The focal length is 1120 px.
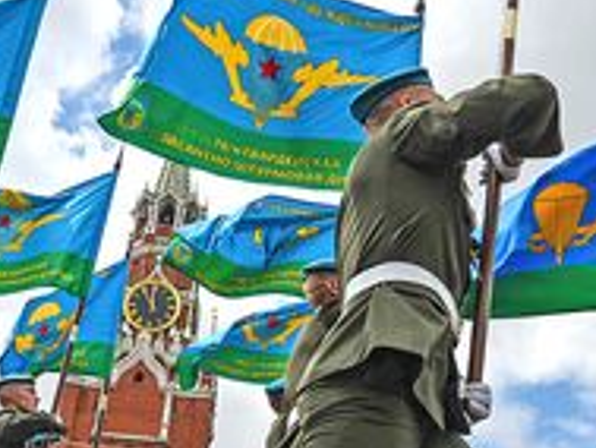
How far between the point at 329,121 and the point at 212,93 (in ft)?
2.86

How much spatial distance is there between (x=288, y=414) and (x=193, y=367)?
7798mm

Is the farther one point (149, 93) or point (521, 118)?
point (149, 93)

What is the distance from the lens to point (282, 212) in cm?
1238

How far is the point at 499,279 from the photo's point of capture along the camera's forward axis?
7.93 metres

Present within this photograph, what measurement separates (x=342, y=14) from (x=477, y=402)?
5.34 m

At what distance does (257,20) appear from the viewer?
8.60 m

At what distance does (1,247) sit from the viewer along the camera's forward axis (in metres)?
11.7

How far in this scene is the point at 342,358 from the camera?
3664mm

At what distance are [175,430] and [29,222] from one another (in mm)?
53226

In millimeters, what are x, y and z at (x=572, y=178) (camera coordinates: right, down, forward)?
(1860, -297, 8291)

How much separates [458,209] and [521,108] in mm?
492

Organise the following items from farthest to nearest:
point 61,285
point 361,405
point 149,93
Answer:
point 61,285 → point 149,93 → point 361,405

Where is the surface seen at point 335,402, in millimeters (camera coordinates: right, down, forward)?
(115, 570, 3613)

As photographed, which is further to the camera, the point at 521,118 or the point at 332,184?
the point at 332,184

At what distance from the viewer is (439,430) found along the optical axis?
3815 millimetres

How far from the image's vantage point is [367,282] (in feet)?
12.9

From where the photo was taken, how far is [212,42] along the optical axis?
8.37 m

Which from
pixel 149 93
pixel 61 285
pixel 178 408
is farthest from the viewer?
pixel 178 408

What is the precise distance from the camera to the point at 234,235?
1226cm

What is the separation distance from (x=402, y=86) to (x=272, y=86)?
3.92 meters

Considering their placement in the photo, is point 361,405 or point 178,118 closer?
point 361,405

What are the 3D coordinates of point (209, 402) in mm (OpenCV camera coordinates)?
(-5126, 10337, 64571)
